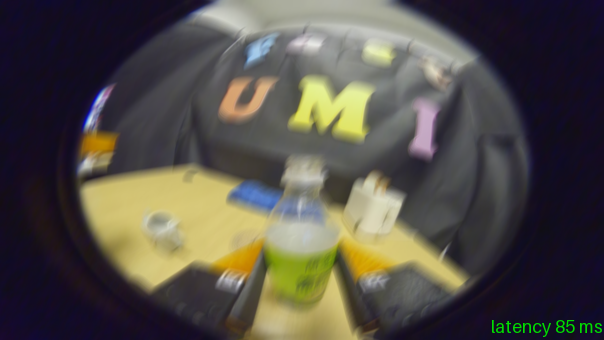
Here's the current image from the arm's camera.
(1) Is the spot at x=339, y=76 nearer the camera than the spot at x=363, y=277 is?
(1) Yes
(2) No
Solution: 2
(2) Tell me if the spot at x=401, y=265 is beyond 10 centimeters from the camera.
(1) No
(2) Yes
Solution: 2
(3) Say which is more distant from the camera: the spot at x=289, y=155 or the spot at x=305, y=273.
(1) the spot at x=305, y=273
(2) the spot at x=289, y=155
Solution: 2
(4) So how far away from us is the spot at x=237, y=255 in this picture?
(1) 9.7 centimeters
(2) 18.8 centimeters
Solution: 1
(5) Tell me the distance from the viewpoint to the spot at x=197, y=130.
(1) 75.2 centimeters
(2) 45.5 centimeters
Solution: 1
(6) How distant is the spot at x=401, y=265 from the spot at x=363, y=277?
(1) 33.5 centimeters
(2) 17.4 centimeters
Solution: 1
